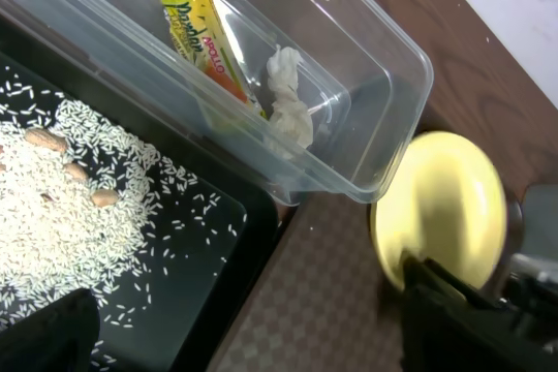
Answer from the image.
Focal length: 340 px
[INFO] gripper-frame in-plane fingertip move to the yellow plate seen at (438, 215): 221 millimetres to the right and 127 millimetres down.
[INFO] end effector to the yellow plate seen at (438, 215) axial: 262 millimetres.
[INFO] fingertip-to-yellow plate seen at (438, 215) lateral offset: 221 millimetres to the right.
